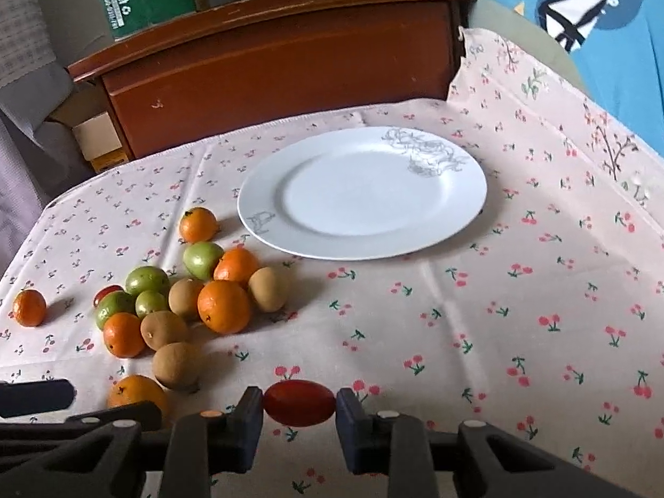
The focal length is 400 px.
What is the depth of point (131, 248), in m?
0.339
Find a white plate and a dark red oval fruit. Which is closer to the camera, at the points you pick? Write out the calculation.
White plate: at (357, 194), depth ≈ 31.4 cm
Dark red oval fruit: at (295, 403), depth ≈ 13.0 cm
Comparison: 13.0 < 31.4
Closer to the camera: dark red oval fruit
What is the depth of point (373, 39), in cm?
37.8
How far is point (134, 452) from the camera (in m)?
0.079
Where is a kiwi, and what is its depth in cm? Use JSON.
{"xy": [161, 328], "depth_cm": 22.5}
